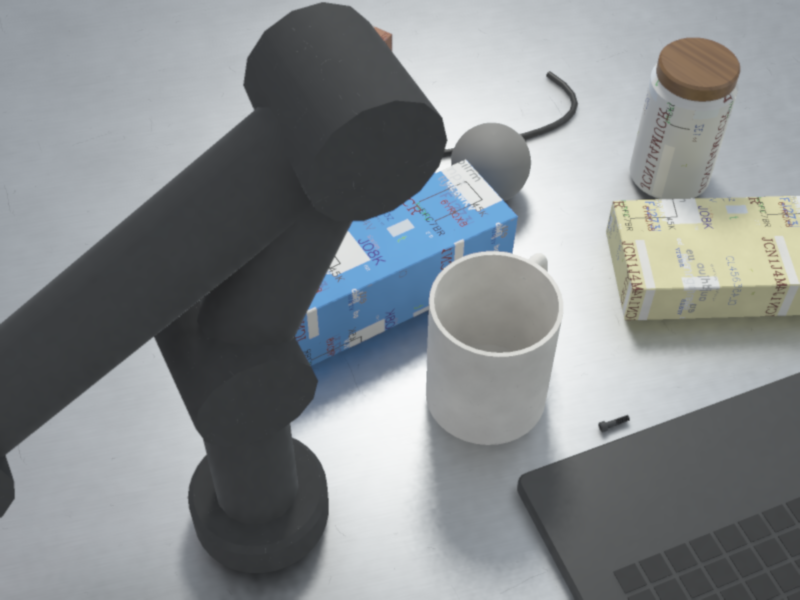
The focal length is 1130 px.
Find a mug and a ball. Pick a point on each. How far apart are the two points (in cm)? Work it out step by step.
Mug: at (495, 321), depth ≈ 83.1 cm
Ball: at (495, 157), depth ≈ 90.0 cm
Difference across the image ≈ 13.0 cm
Depth difference = 90.0 - 83.1 = 6.9 cm
Distance = √(difference across the image² + depth difference²) = √(13.0² + 6.9²) = 14.7 cm
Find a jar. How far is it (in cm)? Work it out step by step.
Pixel: (684, 118)
Edges: (661, 198), (706, 39)
Apparent size = √((706 - 661)² + (198 - 39)²) = 165 px
Physical size ≈ 13.4 cm
Depth = focal length × physical size / apparent size = 1130 × 13.4 / 165 = 91.8 cm
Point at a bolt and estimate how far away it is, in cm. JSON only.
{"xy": [612, 423], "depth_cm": 80.9}
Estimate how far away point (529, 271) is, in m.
0.773
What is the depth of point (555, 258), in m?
0.913
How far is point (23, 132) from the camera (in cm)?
100.1
